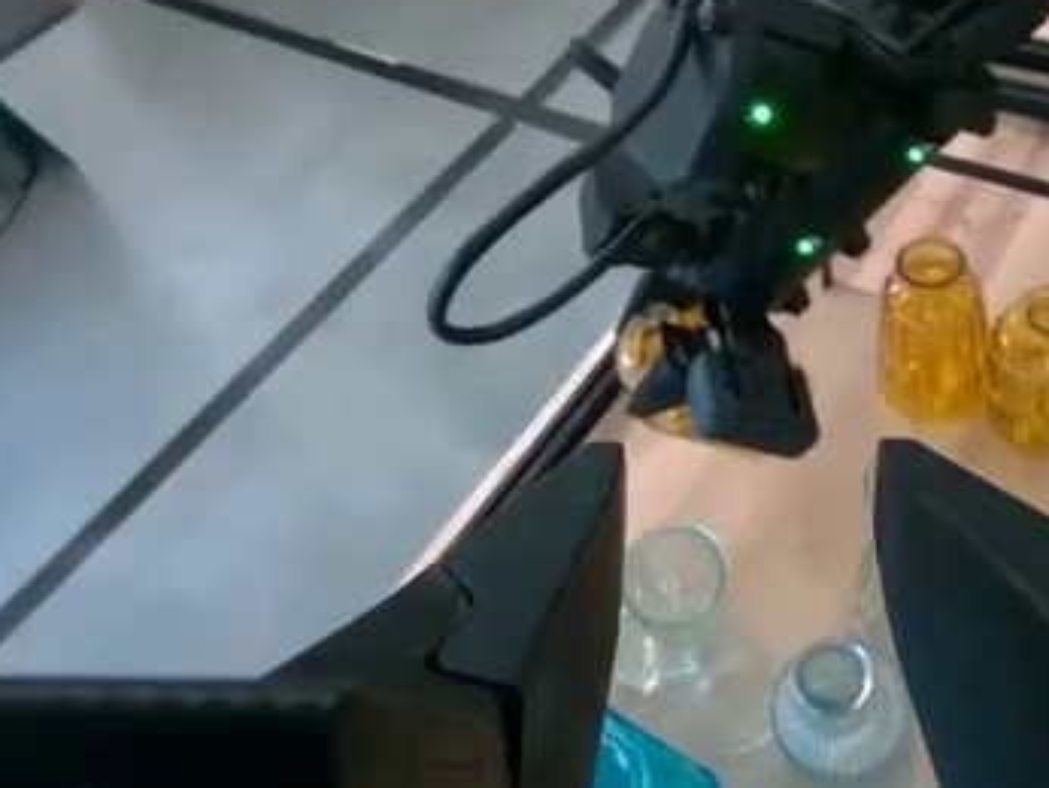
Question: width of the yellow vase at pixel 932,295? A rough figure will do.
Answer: 0.05 m

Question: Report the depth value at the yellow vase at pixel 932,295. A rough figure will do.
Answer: 0.50 m

